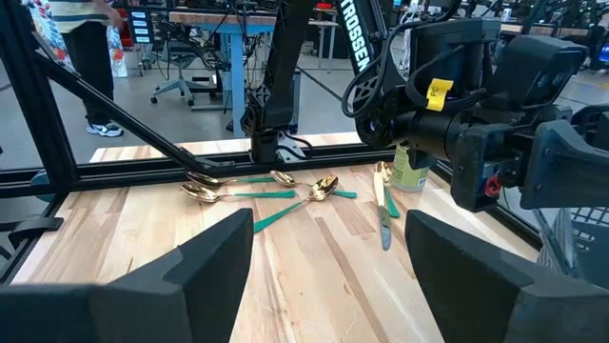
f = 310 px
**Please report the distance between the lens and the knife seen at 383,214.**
0.540 meters

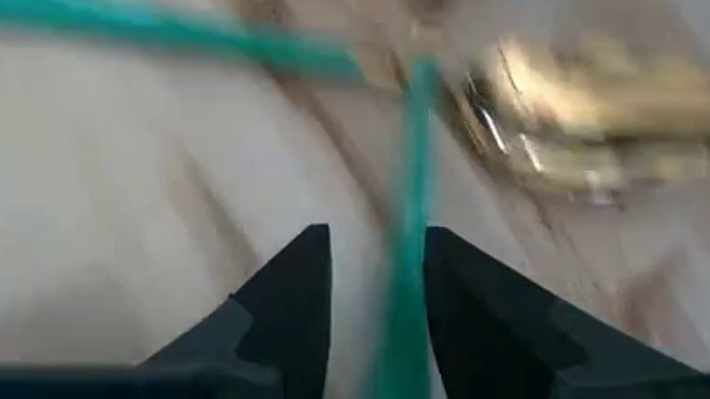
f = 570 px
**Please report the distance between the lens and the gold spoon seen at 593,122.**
0.139 meters

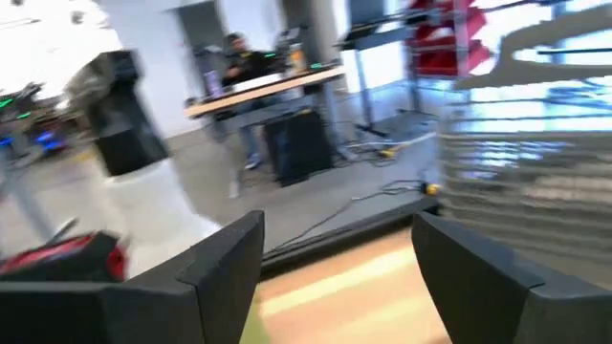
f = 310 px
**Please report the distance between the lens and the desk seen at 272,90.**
2.133 meters

